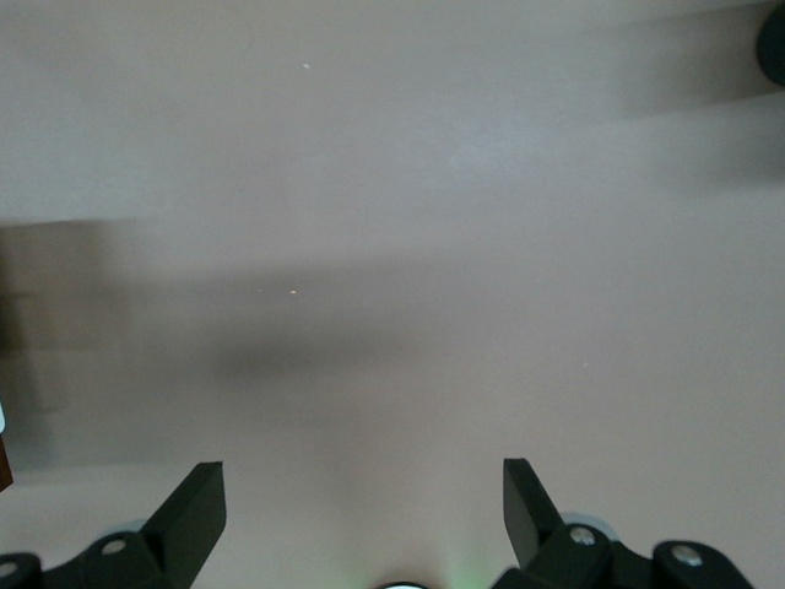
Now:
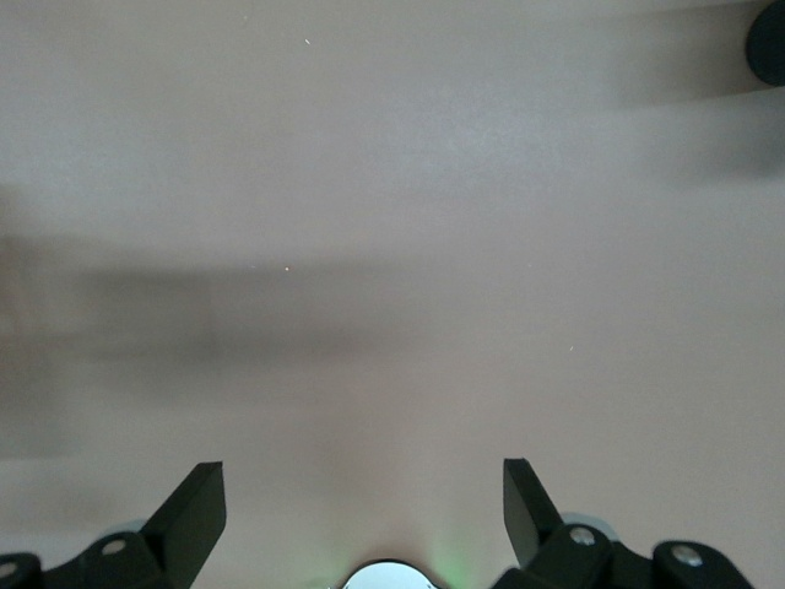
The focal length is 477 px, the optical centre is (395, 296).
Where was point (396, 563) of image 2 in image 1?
[413, 586]
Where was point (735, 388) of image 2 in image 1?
[761, 402]
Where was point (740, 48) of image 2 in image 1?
[749, 51]
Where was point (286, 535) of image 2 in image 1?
[300, 559]
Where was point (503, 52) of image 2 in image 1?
[503, 66]
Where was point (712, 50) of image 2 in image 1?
[719, 55]
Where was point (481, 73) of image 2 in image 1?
[481, 88]
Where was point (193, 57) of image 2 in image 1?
[195, 86]
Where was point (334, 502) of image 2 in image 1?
[347, 525]
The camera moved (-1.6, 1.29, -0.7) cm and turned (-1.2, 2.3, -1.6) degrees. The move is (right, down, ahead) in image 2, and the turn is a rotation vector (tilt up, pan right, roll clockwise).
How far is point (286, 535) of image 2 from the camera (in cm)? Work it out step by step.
In image 1: (300, 559)
Lens distortion: small
With the camera's turn undone = (300, 559) rotated by (1.2, -2.3, 1.6) degrees = (274, 545)
Parallax in x = 274 − 286 = -12 px
Pixels from centre = 274 − 395 = -121 px
Depth = (focal length × move right − pixels from centre × move ahead) / parallax = (477 × (-1.6) − (-121) × (-0.7)) / (-12) = (-763.2 − 84.7) / (-12) = -847.9 / (-12) = 70.7 cm
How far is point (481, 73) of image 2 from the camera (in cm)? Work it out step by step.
In image 1: (481, 88)
Lens distortion: small
With the camera's turn undone = (481, 88) rotated by (1.2, -2.3, 1.6) degrees = (468, 80)
Parallax in x = 468 − 481 = -13 px
Pixels from centre = 468 − 395 = 73 px
Depth = (focal length × move right − pixels from centre × move ahead) / parallax = (477 × (-1.6) − 73 × (-0.7)) / (-13) = (-763.2 − (-51.1)) / (-13) = -712.1 / (-13) = 54.8 cm
